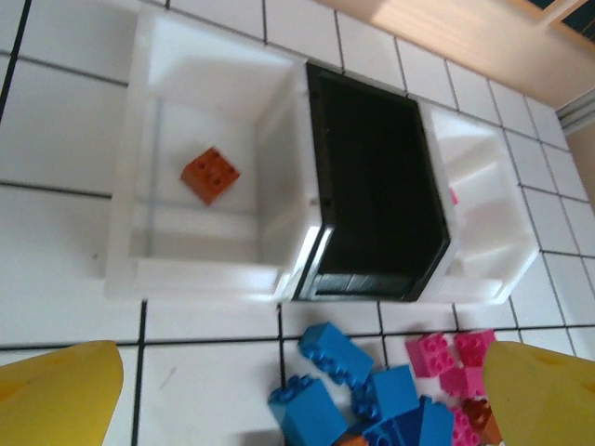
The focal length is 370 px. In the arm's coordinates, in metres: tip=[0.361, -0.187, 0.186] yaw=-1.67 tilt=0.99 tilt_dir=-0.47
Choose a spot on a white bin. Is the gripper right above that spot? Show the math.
White bin: at (207, 87)
Going straight down, the gripper lands at: (164, 379)
Gap right in the picture ≈ -0.005 m, after correcting for the viewing angle (in raw pixels, the point is right of the landing spot)
Gap up in the picture ≈ 0.215 m
Picture right, in the arm's axes = (cos(yaw), sin(yaw)) = (cos(-1.67), sin(-1.67)) = (-0.099, -0.995)
Picture up, in the arm's axes = (-sin(yaw), cos(yaw)) = (0.995, -0.099)
Move = gap right × picture right + gap up × picture up = -0.005 × (-0.099, -0.995) + 0.215 × (0.995, -0.099) = (0.214, -0.016) m
Goal = tip + move = (0.361, -0.187) + (0.214, -0.016) = (0.575, -0.203) m
Distance to move = √(0.214² + (-0.016)²) = 0.215 m
Lined up (within 0.02 m)? 0.215 ≥ 0.02, so no
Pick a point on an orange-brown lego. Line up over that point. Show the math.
Orange-brown lego: at (209, 174)
Going straight down, the gripper lands at: (164, 379)
Gap right in the picture ≈ 0.007 m
Gap up in the picture ≈ 0.142 m
Picture right, in the arm's axes = (cos(yaw), sin(yaw)) = (cos(-1.67), sin(-1.67)) = (-0.099, -0.995)
Picture up, in the arm's axes = (-sin(yaw), cos(yaw)) = (0.995, -0.099)
Move = gap right × picture right + gap up × picture up = 0.007 × (-0.099, -0.995) + 0.142 × (0.995, -0.099) = (0.141, -0.021) m
Goal = tip + move = (0.361, -0.187) + (0.141, -0.021) = (0.502, -0.208) m
Distance to move = √(0.141² + (-0.021)²) = 0.143 m
Lined up already (within 0.02 m)? 0.143 ≥ 0.02, so no
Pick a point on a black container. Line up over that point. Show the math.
Black container: at (383, 241)
Going straight down, the gripper lands at: (164, 379)
Gap right in the picture ≈ 0.178 m
Gap up in the picture ≈ 0.125 m
Picture right, in the arm's axes = (cos(yaw), sin(yaw)) = (cos(-1.67), sin(-1.67)) = (-0.099, -0.995)
Picture up, in the arm's axes = (-sin(yaw), cos(yaw)) = (0.995, -0.099)
Move = gap right × picture right + gap up × picture up = 0.178 × (-0.099, -0.995) + 0.125 × (0.995, -0.099) = (0.107, -0.189) m
Goal = tip + move = (0.361, -0.187) + (0.107, -0.189) = (0.468, -0.376) m
Distance to move = √(0.107² + (-0.189)²) = 0.217 m
Lined up already (within 0.02 m)? 0.217 ≥ 0.02, so no
